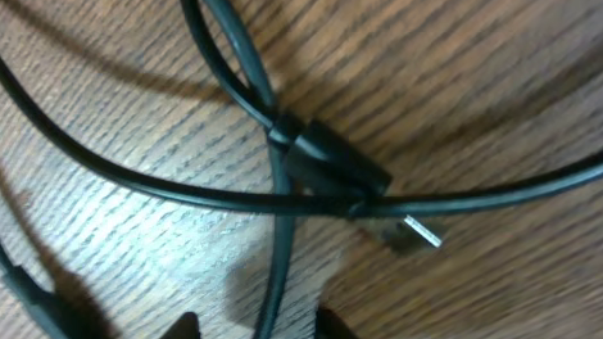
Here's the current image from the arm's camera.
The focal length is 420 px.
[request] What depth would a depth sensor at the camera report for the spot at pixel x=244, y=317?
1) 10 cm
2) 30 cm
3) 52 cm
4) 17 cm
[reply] 1
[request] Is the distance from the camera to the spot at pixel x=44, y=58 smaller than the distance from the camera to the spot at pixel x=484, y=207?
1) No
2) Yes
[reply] 1
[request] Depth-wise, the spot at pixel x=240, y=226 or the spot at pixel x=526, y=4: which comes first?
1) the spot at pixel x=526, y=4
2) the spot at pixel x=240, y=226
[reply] 1
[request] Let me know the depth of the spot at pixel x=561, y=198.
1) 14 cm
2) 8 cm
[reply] 2
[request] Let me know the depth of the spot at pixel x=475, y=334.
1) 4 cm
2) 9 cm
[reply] 2
